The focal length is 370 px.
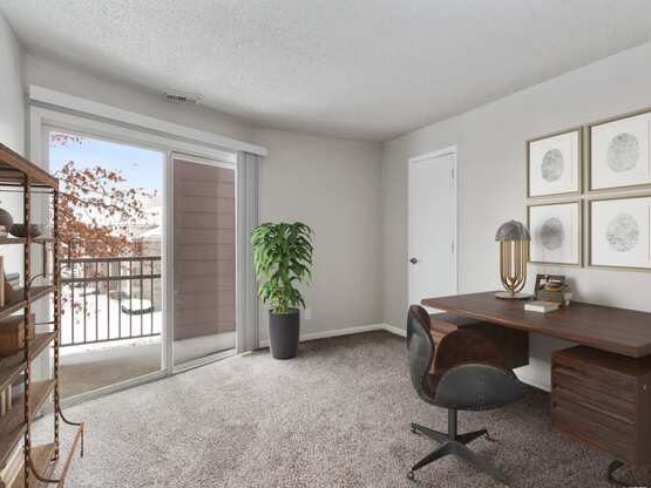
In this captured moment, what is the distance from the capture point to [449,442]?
78.0 inches

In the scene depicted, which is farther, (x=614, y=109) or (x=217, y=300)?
(x=217, y=300)

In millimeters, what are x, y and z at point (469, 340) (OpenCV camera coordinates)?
(790, 528, 1996)

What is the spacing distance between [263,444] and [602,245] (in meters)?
2.59

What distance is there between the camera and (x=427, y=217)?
4095mm

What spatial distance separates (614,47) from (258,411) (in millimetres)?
3423

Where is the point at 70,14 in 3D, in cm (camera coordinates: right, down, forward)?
(-141, -128, 214)

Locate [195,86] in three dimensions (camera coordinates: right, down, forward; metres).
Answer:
(-1.05, -1.28, 3.07)

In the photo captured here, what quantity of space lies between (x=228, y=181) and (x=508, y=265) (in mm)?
2812

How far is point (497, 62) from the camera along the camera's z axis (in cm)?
257

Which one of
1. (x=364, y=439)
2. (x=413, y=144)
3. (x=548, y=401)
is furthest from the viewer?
(x=413, y=144)

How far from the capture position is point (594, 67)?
252 centimetres

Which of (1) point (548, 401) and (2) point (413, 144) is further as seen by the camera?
(2) point (413, 144)

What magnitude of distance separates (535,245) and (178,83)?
314cm

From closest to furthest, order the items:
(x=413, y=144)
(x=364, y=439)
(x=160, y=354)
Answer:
(x=364, y=439) < (x=160, y=354) < (x=413, y=144)

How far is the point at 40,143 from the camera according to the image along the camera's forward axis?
2638mm

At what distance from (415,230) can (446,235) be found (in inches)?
19.3

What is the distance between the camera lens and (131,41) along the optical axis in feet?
7.86

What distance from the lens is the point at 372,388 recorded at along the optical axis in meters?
3.01

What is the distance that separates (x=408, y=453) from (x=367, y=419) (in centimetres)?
45

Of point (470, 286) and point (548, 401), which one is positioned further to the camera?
point (470, 286)

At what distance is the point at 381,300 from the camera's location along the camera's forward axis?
4942mm

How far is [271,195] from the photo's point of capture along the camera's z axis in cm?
422
